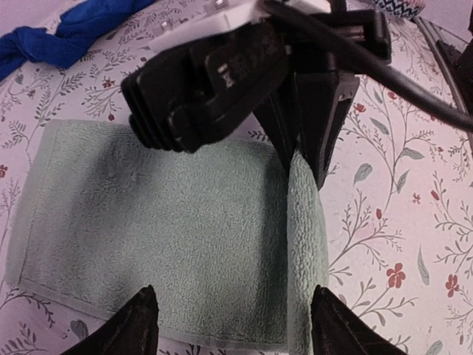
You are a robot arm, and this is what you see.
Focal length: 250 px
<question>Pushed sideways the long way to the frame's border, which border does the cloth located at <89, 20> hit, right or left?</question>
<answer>Right.</answer>
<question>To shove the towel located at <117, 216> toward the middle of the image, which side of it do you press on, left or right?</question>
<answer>Left.</answer>
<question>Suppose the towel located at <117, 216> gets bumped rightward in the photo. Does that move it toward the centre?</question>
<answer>Yes.</answer>
